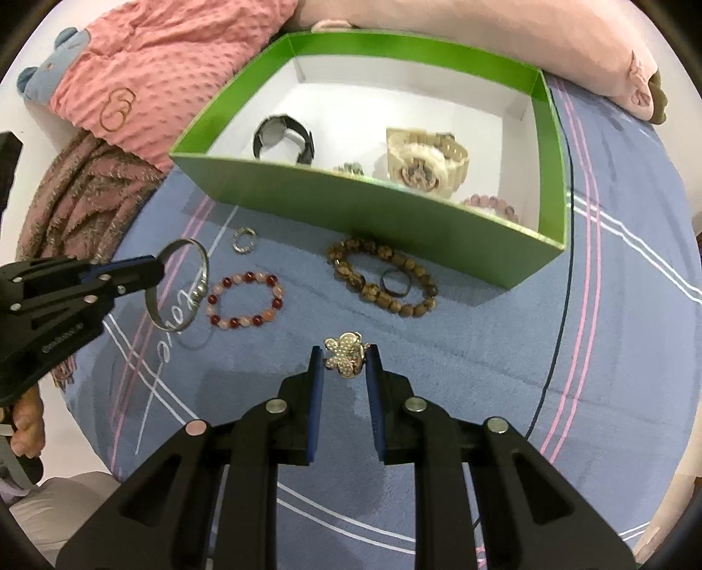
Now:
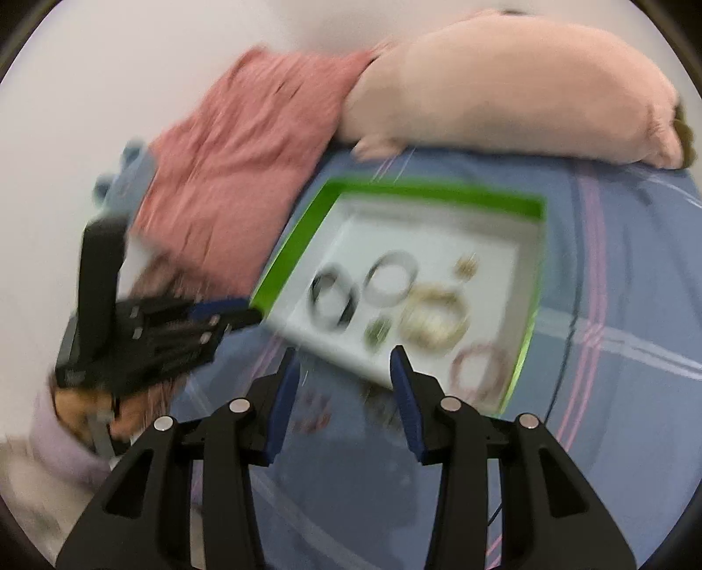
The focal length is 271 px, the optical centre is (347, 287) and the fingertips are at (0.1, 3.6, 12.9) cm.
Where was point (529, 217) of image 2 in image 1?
[519, 92]
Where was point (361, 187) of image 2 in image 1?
[321, 46]
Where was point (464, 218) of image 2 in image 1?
[446, 86]
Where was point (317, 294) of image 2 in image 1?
[261, 147]
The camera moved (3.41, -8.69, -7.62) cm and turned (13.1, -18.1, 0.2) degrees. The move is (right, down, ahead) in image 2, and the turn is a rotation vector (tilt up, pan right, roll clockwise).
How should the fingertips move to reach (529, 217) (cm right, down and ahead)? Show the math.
Match in image 1: (519, 92)
Lens distortion: too large to triangulate
Depth ~ 23.0 cm
Right of the camera ~ 19.1 cm
Down from the camera ~ -7.3 cm
From the fingertips = (right, down, depth) - fingertips = (19.1, -7.3, 23.0) - (0.1, 3.6, 12.9) = (19.0, -10.9, 10.1) cm
Between the fingers? no
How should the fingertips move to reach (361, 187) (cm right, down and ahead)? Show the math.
Match in image 1: (321, 46)
Lens distortion: too large to triangulate
Depth ~ 32.7 cm
Right of the camera ~ 1.8 cm
Down from the camera ~ -12.7 cm
From the fingertips = (right, down, depth) - fingertips = (1.8, -12.7, 32.7) - (0.1, 3.6, 12.9) = (1.7, -16.3, 19.8) cm
Between the fingers? no
